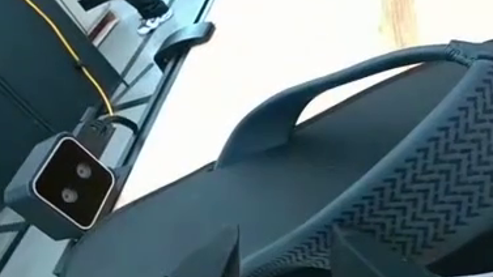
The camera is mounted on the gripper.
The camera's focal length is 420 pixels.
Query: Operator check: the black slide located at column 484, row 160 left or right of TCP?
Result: Right
